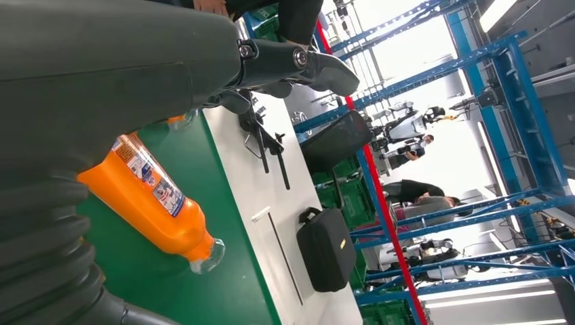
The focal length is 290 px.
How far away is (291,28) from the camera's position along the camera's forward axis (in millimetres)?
1022

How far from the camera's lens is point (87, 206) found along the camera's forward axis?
0.35 m
